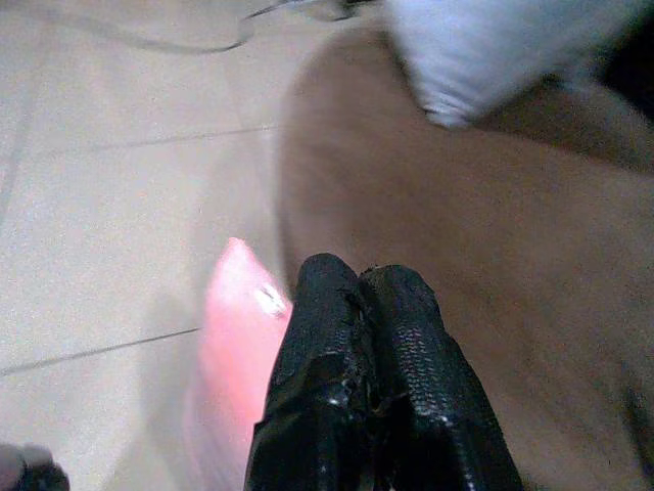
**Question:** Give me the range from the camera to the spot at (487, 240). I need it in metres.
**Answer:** around 0.38 m

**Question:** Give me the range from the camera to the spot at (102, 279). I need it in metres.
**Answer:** around 0.81 m

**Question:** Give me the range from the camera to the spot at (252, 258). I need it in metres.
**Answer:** around 0.42 m

